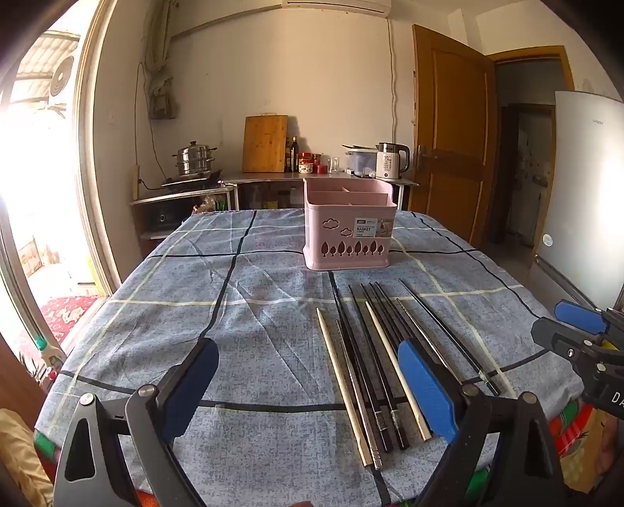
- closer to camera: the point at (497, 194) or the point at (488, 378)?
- The nearer one is the point at (488, 378).
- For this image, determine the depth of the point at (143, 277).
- It's roughly 36.0 centimeters from the lens.
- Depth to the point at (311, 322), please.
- It's 28.0 centimeters away.
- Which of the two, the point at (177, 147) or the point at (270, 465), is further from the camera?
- The point at (177, 147) is further.
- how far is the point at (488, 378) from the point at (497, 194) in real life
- Roughly 324.9 centimeters in a straight line.
